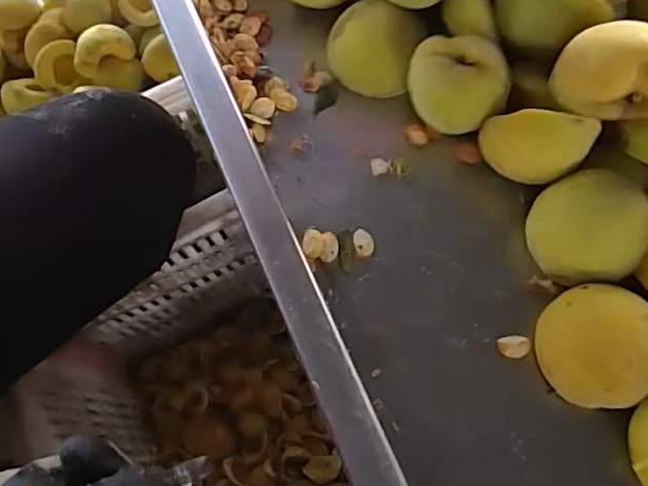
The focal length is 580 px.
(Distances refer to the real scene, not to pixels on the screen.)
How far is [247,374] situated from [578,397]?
1.443 feet

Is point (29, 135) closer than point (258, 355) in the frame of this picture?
Yes

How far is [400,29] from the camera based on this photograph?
360 mm

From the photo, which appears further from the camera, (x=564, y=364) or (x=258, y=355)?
(x=258, y=355)

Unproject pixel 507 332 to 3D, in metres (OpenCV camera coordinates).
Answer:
(0.103, 0.050, 0.329)

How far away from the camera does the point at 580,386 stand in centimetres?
30.5

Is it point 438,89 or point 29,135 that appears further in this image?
point 29,135

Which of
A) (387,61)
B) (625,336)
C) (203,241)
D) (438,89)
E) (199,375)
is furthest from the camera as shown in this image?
(199,375)

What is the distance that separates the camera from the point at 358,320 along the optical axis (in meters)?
0.336

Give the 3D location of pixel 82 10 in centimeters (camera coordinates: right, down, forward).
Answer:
(-28.7, -27.6, 67.8)

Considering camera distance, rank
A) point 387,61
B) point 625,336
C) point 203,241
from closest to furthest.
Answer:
point 625,336, point 387,61, point 203,241

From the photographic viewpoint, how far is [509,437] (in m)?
0.311

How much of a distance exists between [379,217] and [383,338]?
0.244ft

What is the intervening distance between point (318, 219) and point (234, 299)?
0.390 m

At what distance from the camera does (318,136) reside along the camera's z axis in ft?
1.237

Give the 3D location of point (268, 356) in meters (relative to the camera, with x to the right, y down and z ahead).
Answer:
(-0.069, 0.140, 0.713)

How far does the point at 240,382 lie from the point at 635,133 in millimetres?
497

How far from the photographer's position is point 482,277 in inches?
13.39

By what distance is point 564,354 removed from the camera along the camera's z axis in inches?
12.06

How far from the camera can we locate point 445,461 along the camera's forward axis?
0.309 metres

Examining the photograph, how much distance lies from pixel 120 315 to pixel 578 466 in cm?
44.3

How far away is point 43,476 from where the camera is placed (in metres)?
0.283
